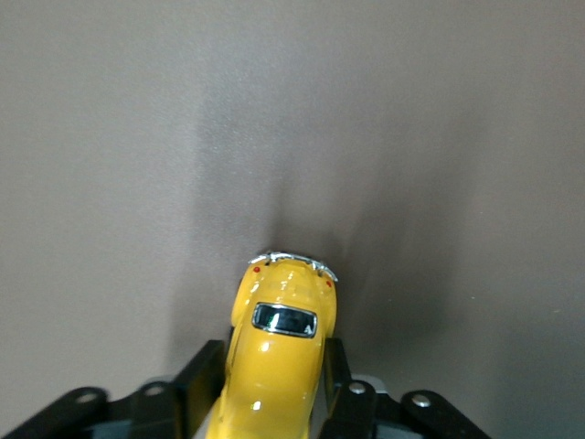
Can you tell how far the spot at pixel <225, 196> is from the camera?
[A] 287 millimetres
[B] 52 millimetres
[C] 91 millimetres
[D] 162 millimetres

D

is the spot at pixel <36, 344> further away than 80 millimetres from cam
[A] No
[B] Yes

B

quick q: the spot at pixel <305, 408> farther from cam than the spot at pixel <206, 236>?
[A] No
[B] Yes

A

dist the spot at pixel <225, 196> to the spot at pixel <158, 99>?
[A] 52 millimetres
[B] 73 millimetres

A

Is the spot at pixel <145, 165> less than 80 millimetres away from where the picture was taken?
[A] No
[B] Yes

A

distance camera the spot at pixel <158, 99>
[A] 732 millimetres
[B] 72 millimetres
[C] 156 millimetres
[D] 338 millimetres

C

